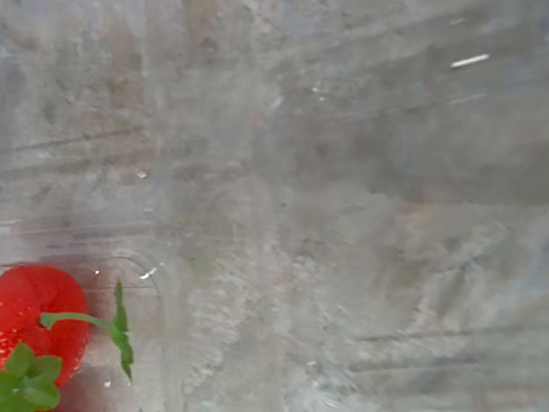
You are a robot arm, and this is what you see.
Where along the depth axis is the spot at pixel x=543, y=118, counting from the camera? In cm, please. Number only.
16.5
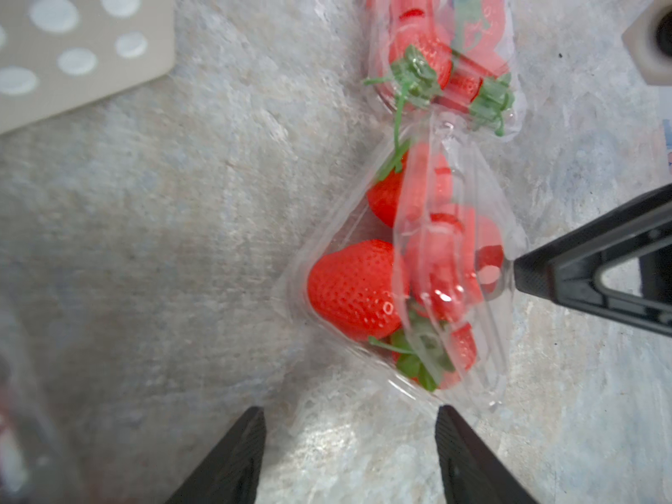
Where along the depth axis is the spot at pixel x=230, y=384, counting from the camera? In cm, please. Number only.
11.1
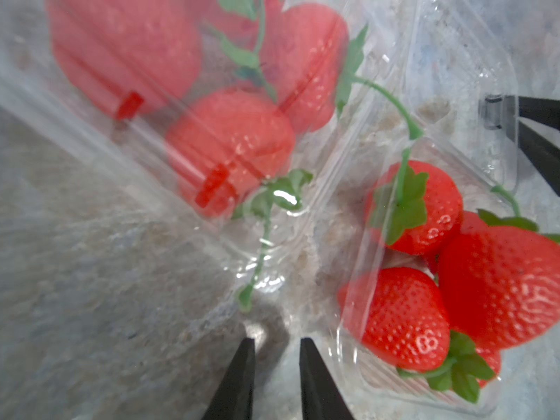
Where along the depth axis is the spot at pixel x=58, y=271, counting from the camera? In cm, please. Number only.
7.5
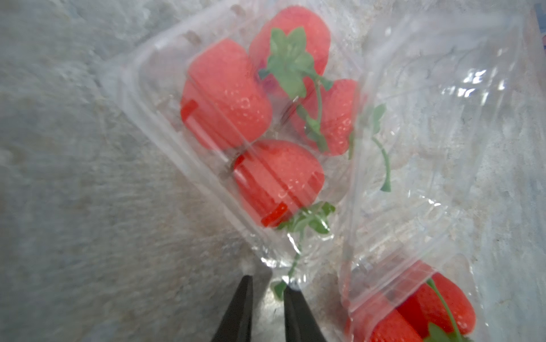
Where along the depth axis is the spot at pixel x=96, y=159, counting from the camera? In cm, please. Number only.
8.5
